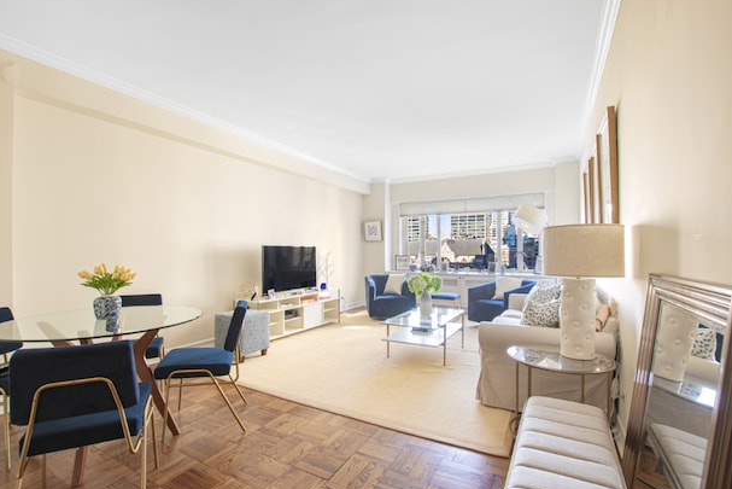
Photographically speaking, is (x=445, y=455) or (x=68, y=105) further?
(x=68, y=105)

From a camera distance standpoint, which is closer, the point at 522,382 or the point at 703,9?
the point at 703,9

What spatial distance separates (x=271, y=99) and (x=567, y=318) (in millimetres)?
3304

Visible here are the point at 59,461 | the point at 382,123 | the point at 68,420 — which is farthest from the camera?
the point at 382,123

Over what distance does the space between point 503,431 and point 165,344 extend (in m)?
3.43

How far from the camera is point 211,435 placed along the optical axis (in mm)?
2372

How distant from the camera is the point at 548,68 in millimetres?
3168

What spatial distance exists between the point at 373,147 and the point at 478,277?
10.4ft

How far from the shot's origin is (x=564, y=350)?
2.16m

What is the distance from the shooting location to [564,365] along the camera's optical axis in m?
2.00

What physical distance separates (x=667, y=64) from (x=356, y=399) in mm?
2772

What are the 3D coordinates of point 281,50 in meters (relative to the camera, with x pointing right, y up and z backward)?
(-0.66, 1.52, -2.85)

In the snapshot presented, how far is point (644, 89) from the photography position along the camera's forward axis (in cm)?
174

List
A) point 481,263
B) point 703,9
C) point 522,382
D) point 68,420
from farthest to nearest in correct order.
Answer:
point 481,263 → point 522,382 → point 68,420 → point 703,9

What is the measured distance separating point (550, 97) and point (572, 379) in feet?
9.19

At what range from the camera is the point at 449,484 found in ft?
6.09

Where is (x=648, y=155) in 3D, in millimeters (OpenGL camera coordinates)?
(1320, 417, -1699)

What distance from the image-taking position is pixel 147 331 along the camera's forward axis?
2061 mm

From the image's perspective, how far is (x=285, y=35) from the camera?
8.75ft

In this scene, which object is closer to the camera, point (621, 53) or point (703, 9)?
point (703, 9)

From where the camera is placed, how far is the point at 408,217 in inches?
303

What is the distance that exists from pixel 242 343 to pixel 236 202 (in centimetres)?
192

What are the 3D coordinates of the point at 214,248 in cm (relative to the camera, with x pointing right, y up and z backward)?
(-189, -5, -448)
